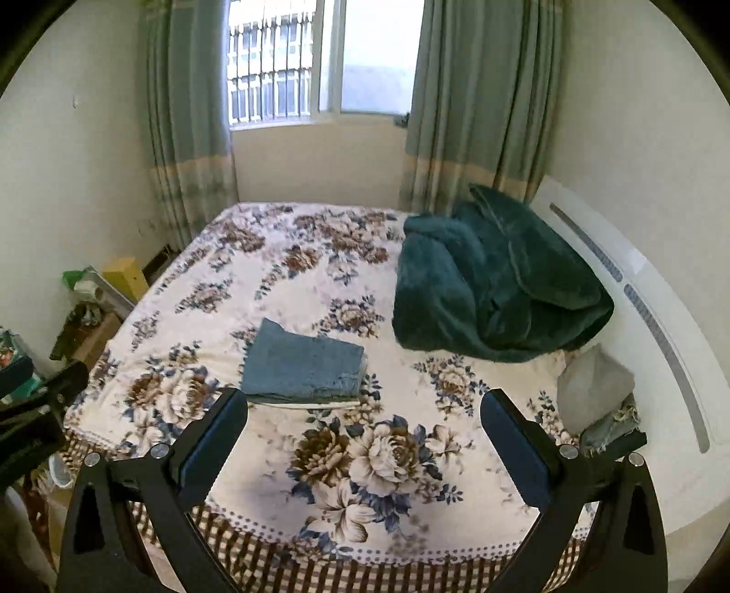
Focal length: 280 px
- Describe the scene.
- A bed with a cream floral cover stands in a room below a window with long curtains. A folded blue garment lies near the middle of the bed, and a dark green blanket is heaped on the right. Black gripper fingers reach in from the bottom of the view, and assorted items are piled on the left beside the bed.
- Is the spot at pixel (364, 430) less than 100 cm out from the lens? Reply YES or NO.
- YES
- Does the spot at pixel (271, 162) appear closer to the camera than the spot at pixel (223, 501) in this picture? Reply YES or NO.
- NO
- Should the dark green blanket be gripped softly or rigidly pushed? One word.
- Softly
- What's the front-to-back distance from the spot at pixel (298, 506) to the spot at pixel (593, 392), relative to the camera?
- approx. 10.3 cm
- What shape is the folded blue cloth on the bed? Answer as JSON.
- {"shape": "roughly rectangular"}
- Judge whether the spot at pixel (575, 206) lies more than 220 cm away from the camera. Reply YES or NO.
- NO
